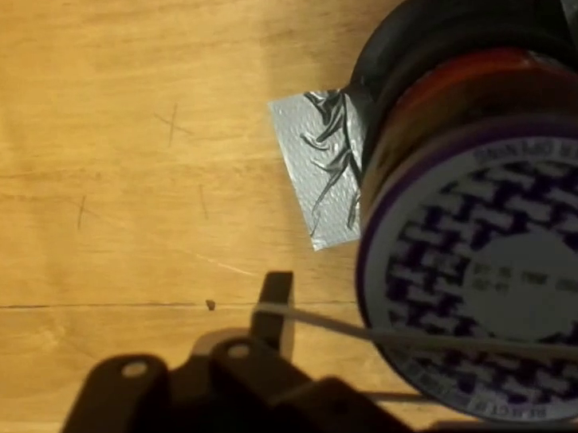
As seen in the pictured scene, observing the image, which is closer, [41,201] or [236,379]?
[236,379]

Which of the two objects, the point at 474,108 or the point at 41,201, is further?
the point at 41,201

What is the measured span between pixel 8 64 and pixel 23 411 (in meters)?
0.209

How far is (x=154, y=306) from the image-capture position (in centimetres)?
31.0

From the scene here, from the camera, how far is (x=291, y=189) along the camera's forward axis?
0.872ft

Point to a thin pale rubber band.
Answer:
(462, 341)

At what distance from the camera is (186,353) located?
12.55 inches

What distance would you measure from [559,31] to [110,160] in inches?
7.88

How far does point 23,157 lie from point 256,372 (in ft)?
0.735

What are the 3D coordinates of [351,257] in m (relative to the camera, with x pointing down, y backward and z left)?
(0.019, -0.273, -0.029)

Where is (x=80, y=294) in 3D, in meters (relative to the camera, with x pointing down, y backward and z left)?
(0.041, -0.318, 0.108)

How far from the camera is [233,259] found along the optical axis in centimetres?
28.8

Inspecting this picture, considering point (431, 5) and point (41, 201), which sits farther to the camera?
point (41, 201)

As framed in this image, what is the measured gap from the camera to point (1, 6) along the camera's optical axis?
0.858 feet

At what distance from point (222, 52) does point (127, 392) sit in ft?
0.571

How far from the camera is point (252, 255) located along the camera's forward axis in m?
0.285

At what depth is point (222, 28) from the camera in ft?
0.798

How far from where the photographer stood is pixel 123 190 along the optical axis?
0.938ft
